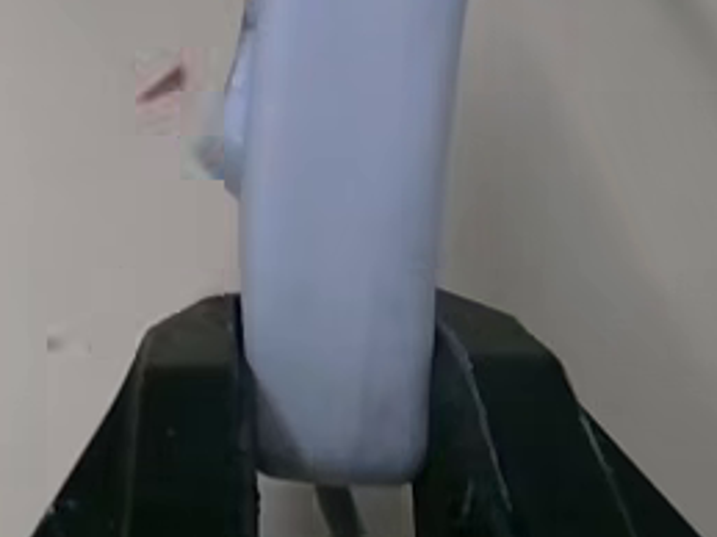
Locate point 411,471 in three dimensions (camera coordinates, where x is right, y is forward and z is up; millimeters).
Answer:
(4, 84, -15)

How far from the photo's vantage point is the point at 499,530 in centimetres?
6.9

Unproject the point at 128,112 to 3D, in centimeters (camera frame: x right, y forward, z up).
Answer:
(-3.0, 13.9, 2.0)

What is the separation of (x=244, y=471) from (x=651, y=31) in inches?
3.60

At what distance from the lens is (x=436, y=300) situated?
8.9 cm

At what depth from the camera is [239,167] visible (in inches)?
3.34

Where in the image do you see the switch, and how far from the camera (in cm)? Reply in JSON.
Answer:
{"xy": [350, 114], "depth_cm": 8.0}

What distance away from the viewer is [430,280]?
0.270 ft

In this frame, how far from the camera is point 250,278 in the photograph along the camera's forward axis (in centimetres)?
8.2

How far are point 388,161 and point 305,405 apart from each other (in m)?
0.019

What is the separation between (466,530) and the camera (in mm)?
74

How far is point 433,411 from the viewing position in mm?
83

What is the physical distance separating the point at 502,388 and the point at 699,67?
0.245 ft

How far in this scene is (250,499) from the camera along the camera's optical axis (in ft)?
0.225

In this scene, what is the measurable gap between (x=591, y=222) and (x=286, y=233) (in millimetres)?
58
